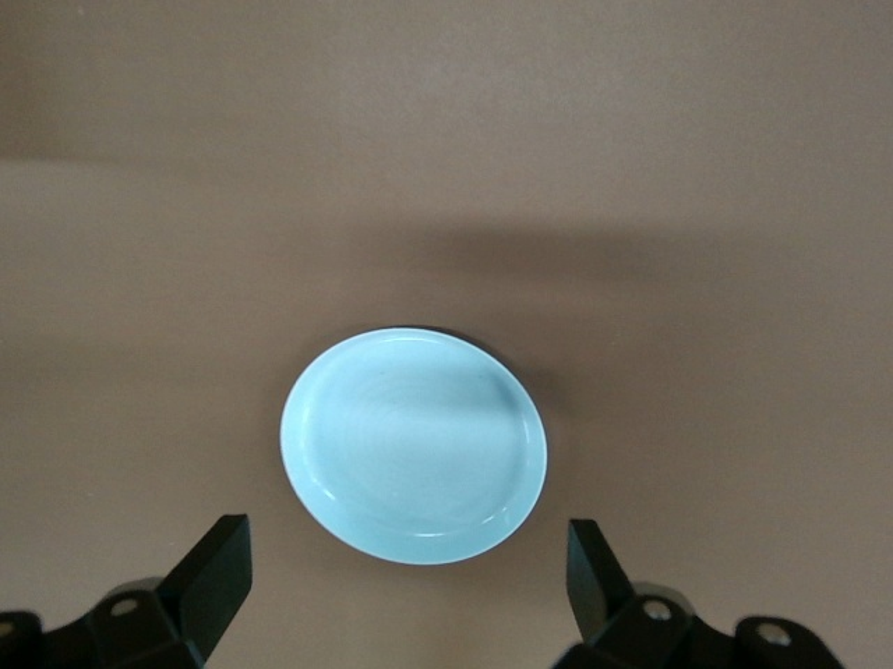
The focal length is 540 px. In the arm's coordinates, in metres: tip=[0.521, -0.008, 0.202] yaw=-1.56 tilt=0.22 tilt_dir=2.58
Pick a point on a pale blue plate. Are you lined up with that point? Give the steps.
Pale blue plate: at (413, 446)
Where the gripper would land: (467, 335)
Offset right in the image ~ -0.038 m
Offset up in the image ~ -0.084 m
Image right, in the arm's axes = (cos(yaw), sin(yaw)) = (cos(-1.56), sin(-1.56)) = (0.011, -1.000)
Image up, in the arm's axes = (-sin(yaw), cos(yaw)) = (1.000, 0.011)
Move = offset right * image right + offset up * image up = -0.038 * (0.011, -1.000) + (-0.084) * (1.000, 0.011) = (-0.084, 0.037) m
New position = tip + move = (0.521, -0.008) + (-0.084, 0.037) = (0.437, 0.029) m
Length of the move = sqrt((-0.084)**2 + 0.037**2) = 0.092 m
Lined up (within 0.02 m)? 0.092 >= 0.02, so no
